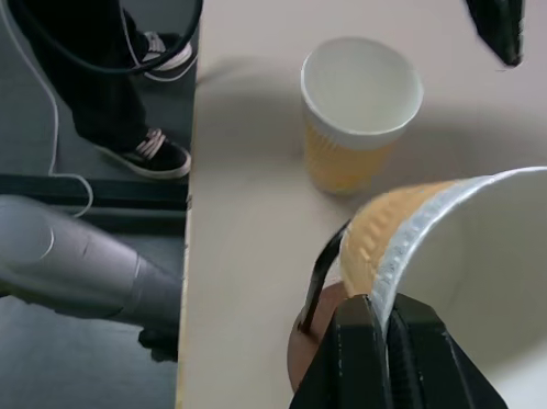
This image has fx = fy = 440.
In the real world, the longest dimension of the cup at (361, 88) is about 3.8 inches.
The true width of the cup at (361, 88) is 2.6 inches.
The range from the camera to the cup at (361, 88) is 11.5 inches.
